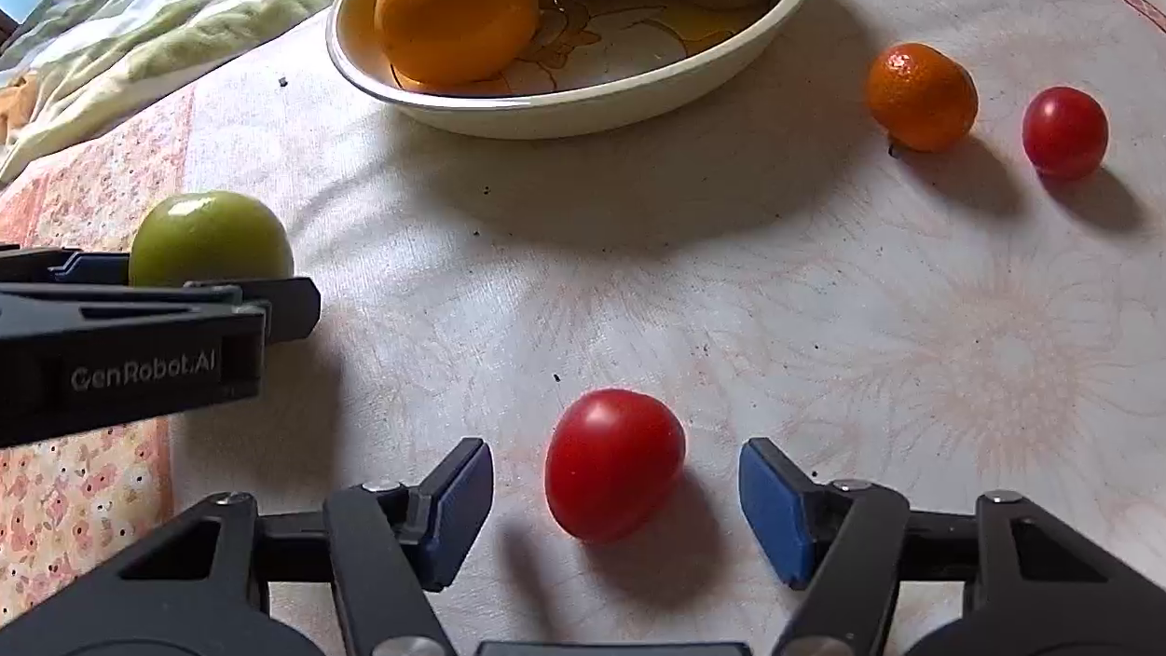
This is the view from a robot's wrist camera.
After a 90-degree counterclockwise rotation of the image, is the red cherry tomato @ (612, 466) positioned below or above the green apple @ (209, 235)?
above
If the robot grabbed at the view's centre and missed the green apple, on which side of the green apple did that attempt land, right or left?
right
Reading the photo as a north-up map, which of the red cherry tomato @ (612, 466) or the green apple would you reach first when walking in from its northern edge?
the green apple
Cropping in from just one edge, from which edge, bottom or top, would the green apple survive longer than the red cherry tomato @ (612, 466)?
bottom
